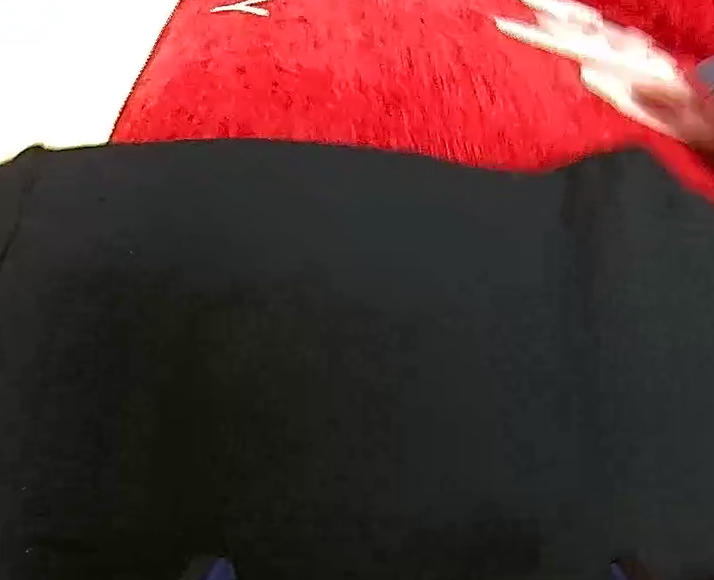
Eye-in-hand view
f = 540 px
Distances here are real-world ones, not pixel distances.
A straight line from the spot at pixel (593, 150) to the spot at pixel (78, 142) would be 10.3 inches long.
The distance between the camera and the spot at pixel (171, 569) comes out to 5.0 inches.
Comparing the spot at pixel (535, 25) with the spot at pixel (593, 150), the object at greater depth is the spot at pixel (535, 25).
